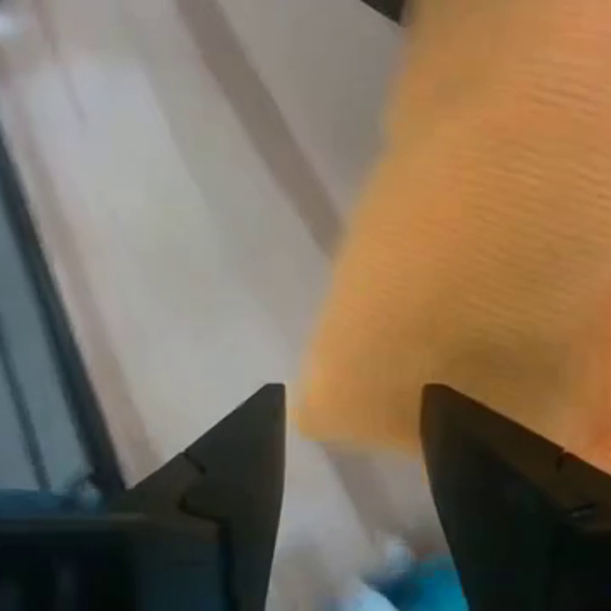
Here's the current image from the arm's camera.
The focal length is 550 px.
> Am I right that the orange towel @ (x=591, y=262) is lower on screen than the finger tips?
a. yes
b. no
b.
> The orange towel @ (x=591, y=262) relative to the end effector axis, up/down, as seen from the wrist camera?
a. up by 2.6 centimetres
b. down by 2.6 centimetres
a.
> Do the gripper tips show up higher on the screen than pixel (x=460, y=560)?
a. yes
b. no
a.
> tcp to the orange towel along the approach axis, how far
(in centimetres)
1.0 centimetres
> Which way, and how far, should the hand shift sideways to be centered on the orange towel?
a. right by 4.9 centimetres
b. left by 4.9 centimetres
a.
